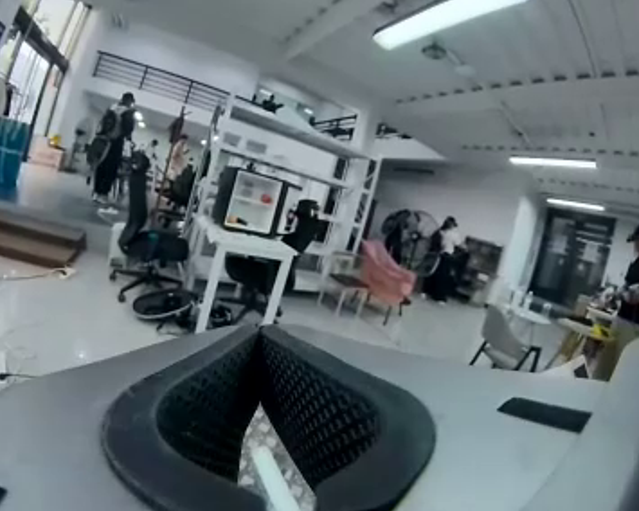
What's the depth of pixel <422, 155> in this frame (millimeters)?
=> 5082 mm
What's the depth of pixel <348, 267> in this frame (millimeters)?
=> 3385 mm
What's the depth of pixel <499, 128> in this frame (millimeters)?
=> 3526 mm
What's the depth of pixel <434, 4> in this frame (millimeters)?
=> 1278 mm
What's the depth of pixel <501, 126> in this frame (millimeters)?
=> 3431 mm
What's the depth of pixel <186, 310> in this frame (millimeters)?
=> 1802 mm
